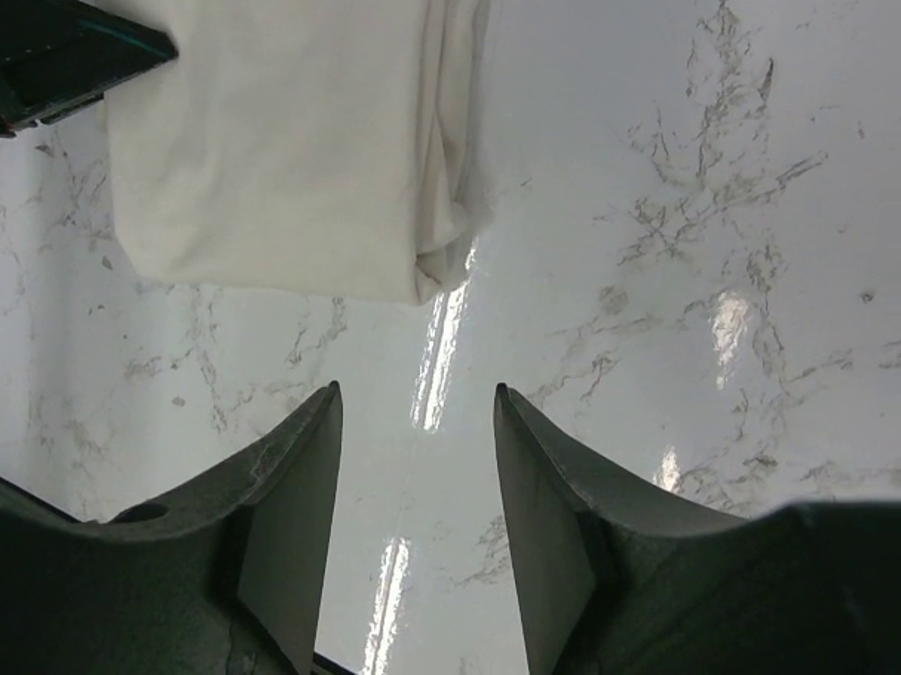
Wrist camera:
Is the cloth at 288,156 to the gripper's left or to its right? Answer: Left
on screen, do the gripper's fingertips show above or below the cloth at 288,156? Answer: Below
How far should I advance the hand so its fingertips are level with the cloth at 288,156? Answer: 0.151 m
